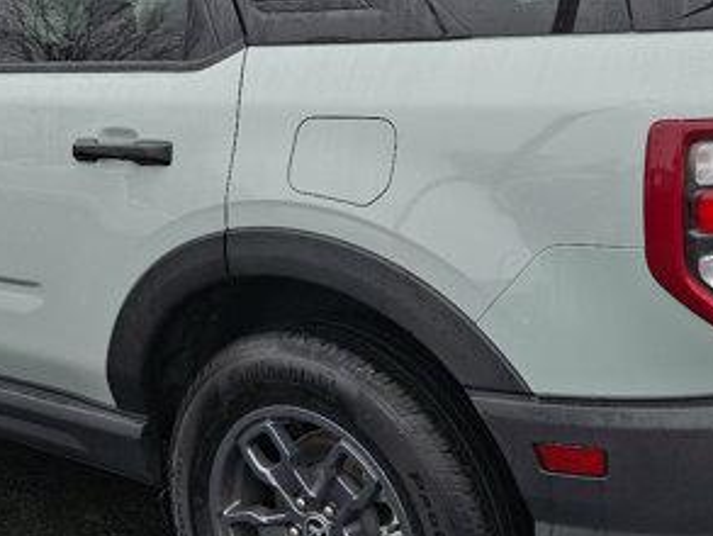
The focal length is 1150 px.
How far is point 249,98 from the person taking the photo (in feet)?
7.63

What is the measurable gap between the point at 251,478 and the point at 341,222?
712 millimetres

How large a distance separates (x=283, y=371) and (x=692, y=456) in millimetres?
803

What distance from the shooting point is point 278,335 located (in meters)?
2.41

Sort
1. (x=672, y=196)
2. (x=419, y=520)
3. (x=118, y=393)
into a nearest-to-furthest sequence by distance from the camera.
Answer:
(x=672, y=196) < (x=419, y=520) < (x=118, y=393)

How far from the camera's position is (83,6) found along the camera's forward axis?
272cm

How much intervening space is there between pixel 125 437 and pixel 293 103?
947mm

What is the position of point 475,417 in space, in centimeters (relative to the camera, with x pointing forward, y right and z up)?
(224, 23, -28)

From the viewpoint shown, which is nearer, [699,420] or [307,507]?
[699,420]

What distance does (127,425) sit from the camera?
2.71m

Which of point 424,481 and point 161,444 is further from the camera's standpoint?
point 161,444

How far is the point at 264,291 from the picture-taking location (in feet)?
8.24

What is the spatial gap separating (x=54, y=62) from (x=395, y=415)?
48.7 inches

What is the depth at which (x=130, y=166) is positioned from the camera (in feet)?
8.26

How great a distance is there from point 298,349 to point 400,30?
2.20 ft

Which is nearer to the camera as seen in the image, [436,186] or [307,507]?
[436,186]

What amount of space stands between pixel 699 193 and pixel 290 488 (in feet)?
3.59

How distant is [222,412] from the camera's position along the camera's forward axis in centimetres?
250

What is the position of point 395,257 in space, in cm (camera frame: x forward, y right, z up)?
(214, 7, 2)

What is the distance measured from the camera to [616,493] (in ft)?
6.78

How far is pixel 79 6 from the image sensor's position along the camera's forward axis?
273 centimetres

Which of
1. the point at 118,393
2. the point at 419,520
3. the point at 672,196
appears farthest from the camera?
the point at 118,393

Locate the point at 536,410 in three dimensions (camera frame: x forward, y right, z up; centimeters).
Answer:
(207, 32, -25)
